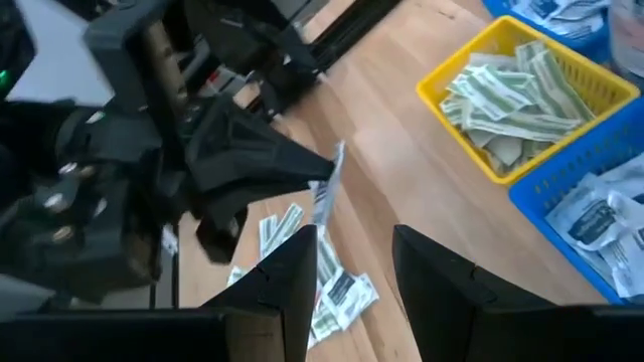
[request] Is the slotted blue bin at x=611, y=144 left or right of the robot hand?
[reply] Right.
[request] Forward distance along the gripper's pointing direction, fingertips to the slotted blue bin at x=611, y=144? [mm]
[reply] 141 mm.
